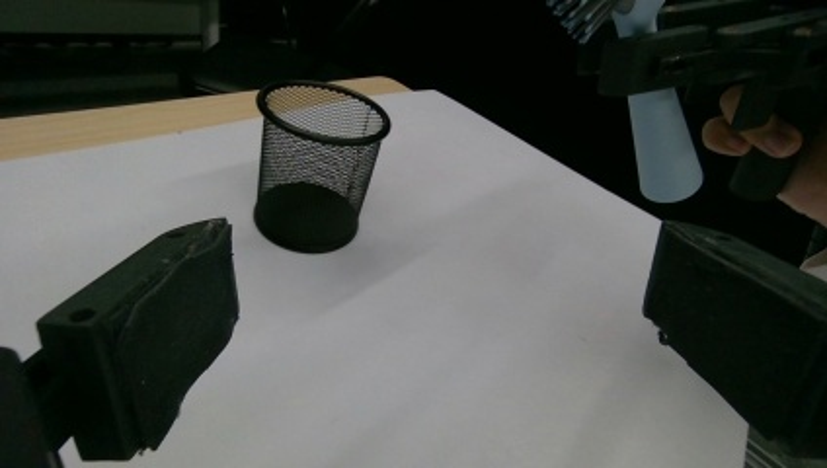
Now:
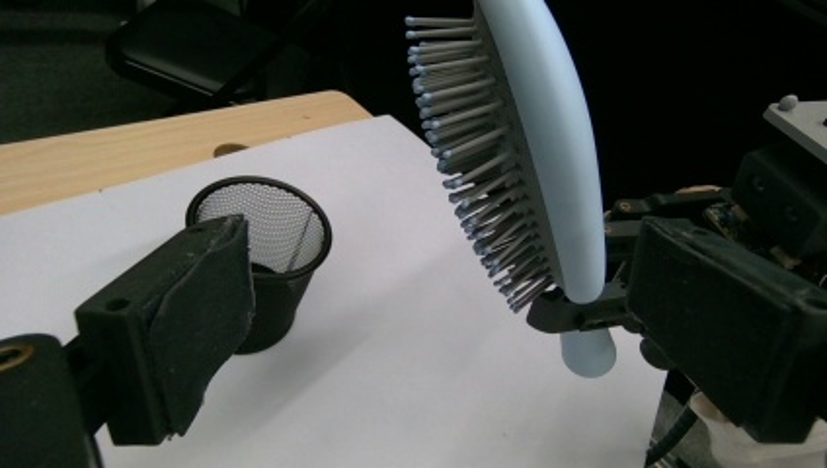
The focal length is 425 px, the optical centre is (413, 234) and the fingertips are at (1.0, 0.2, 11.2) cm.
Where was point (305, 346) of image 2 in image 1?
[368, 251]
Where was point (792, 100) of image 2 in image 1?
out of view
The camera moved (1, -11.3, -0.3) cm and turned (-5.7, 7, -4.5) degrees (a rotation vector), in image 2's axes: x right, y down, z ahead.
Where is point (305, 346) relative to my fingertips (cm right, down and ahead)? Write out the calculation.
In image 1: (368, 251)
Lens distortion: small
Corrected for the turn = (368, 251) rotated by (5.7, -7, 4.5) degrees = (315, 203)
Parallax in y = 203 − 346 = -143 px
Pixels from centre = 203 − 234 = -31 px
Depth = (focal length × move down − pixels from centre × move ahead) / parallax = (425 × (-11.3) − (-31) × (-0.3)) / (-143) = (-4802.5 − 9.3) / (-143) = -4811.8 / (-143) = 33.6 cm
Right of the camera = (x − centre x) × depth / focal length = (305 − 413) × 33.6 / 425 = -8.5 cm
Down from the camera = (y − centre y) × depth / focal length = (346 − 234) × 33.6 / 425 = 8.9 cm
From the fingertips = (right, down, depth) − fingertips = (-8.5, 8.9, 33.6) − (1.0, 0.2, 11.2) = (-9.5, 8.7, 22.4) cm
Between the fingers? no
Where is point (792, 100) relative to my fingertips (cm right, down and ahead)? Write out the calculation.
In image 1: out of view, so can't triangulate
Depth ≈ 16.5 cm
Right of the camera ≈ 14.9 cm
Down from the camera ≈ -5.3 cm
From the fingertips = (right, down, depth) − fingertips = (14.9, -5.3, 16.5) − (1.0, 0.2, 11.2) = (13.9, -5.5, 5.3) cm
Between the fingers? no
